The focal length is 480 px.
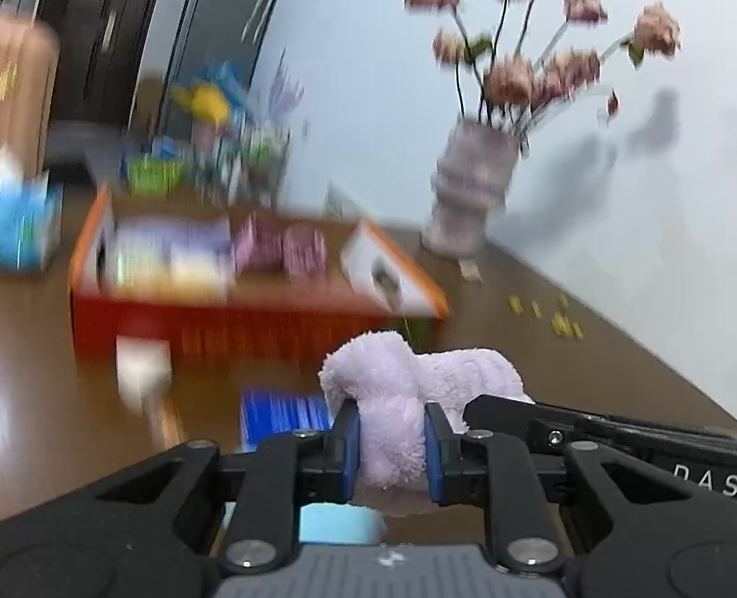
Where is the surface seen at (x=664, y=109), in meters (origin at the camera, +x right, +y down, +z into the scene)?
(0.509, -0.329, 0.674)

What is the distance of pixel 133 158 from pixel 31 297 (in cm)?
288.8

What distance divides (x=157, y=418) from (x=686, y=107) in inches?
33.80

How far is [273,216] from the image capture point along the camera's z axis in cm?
56.8

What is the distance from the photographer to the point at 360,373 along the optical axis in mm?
152

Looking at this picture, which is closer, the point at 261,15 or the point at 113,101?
the point at 261,15

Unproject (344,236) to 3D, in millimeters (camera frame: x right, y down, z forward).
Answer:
(-31, -81, 624)

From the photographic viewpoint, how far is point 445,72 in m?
1.218

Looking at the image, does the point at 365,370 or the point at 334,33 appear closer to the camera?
the point at 365,370

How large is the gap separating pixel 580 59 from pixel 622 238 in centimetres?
32.7

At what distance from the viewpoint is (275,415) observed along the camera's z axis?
31.7cm

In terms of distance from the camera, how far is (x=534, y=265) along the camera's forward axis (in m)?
0.950

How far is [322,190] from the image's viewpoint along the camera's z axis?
1.860 meters

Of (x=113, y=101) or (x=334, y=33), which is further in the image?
(x=113, y=101)

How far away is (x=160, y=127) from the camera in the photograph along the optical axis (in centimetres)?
289.2

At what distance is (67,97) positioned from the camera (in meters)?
3.683

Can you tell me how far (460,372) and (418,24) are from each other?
146.6 centimetres

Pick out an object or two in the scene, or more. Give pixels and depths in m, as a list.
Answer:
- red cardboard box (267, 325): 0.379 m
- fluffy lilac cloth (396, 380): 0.150 m
- blue packet (284, 415): 0.319 m
- white block (142, 370): 0.320 m
- light blue cloth (335, 525): 0.241 m
